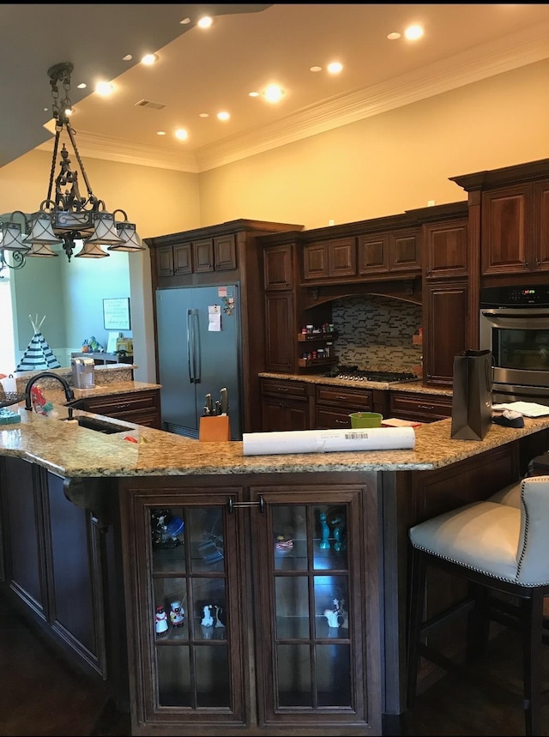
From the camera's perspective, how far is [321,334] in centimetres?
548

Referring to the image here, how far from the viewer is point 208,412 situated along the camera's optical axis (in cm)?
240

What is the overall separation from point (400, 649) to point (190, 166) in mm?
5889

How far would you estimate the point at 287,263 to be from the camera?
531cm

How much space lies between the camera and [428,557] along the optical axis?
1.99 metres

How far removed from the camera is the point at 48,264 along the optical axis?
10000 millimetres

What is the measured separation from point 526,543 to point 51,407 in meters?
2.69

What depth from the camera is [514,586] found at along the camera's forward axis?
182 centimetres

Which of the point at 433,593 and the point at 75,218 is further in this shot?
the point at 75,218

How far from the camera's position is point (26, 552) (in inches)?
107

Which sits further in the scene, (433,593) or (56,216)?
(56,216)

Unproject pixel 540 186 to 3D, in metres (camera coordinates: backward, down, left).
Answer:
(-3.50, -1.10, -1.60)

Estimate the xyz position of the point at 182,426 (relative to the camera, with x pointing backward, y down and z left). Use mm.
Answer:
(-6207, 624, 986)

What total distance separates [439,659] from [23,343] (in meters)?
9.17

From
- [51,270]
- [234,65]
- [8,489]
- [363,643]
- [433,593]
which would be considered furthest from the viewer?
[51,270]

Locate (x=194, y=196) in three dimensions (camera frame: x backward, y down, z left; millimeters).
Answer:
(-6758, -2008, 934)

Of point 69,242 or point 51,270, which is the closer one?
point 69,242

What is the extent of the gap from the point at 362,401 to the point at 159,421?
5.46ft

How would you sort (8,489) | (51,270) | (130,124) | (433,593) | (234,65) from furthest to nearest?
(51,270) > (130,124) > (234,65) > (8,489) > (433,593)

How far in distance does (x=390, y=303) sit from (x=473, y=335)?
4.25 ft

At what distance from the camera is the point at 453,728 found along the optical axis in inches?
57.9

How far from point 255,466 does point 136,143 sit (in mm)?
5246

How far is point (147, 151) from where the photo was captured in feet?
20.5
